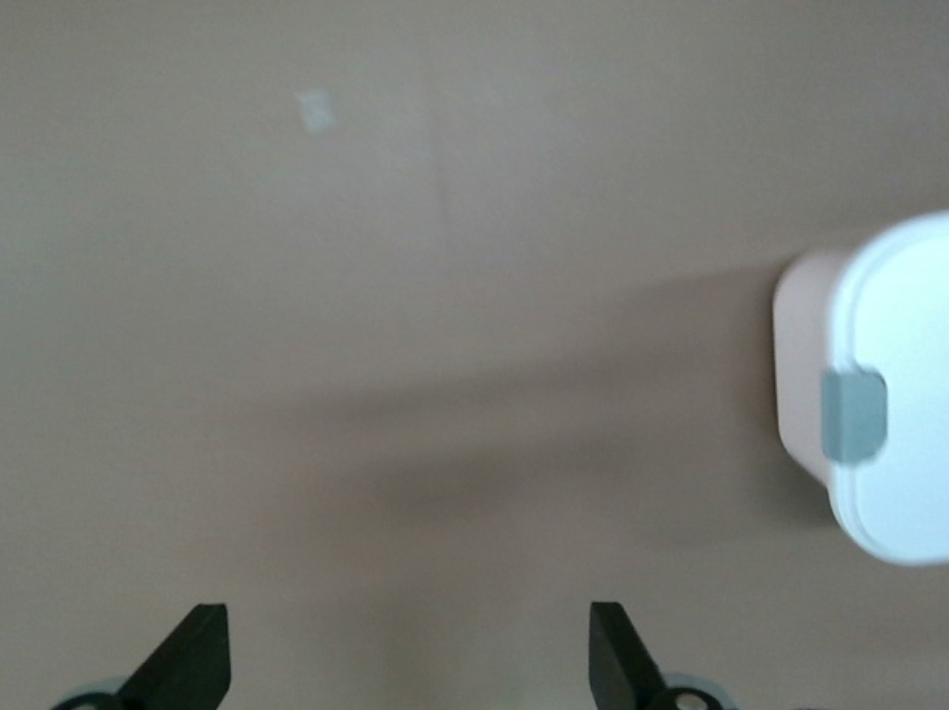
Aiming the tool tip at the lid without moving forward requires 29.7 cm to the right and 4.6 cm up.
